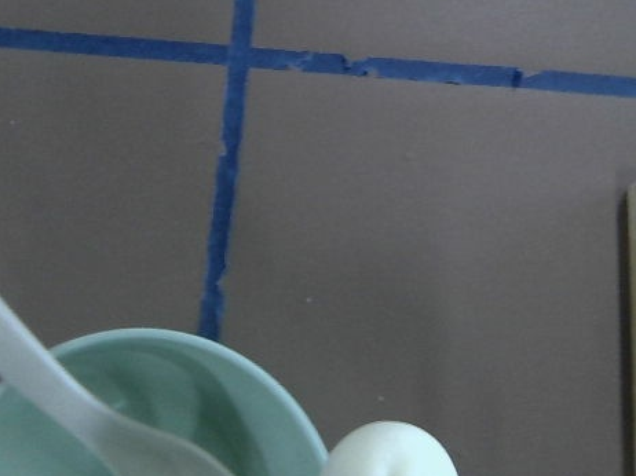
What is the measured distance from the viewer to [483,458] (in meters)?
0.27

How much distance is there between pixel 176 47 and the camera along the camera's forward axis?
291 mm

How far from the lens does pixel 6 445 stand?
0.767 ft

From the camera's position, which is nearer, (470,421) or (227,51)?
(470,421)

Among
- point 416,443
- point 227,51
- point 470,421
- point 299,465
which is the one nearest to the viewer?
point 416,443

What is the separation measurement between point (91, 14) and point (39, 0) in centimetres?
2.6

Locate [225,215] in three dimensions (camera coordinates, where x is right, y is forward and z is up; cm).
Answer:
(-4.1, 28.1, 1.0)

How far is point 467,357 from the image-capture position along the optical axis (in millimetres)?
273

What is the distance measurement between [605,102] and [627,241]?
0.06m

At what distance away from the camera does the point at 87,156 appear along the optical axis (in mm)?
286

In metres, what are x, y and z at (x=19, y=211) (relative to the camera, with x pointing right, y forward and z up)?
(-0.131, 0.283, 0.012)

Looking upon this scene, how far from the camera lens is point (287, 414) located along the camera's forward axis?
0.23 meters

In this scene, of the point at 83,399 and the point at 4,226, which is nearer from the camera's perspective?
the point at 83,399

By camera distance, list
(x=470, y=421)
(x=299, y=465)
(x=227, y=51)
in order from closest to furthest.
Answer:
1. (x=299, y=465)
2. (x=470, y=421)
3. (x=227, y=51)

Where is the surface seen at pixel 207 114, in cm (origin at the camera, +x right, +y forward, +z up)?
(-5.0, 28.7, 5.6)

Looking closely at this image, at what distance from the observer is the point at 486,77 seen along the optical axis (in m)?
0.29

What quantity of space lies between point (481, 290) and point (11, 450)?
19.3cm

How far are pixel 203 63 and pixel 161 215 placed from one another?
0.07 meters

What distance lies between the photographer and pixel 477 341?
27.3 cm

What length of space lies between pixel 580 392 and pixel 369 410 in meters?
0.09

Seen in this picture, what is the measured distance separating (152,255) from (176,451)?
83 millimetres

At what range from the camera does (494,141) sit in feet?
0.93

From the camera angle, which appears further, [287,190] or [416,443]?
[287,190]
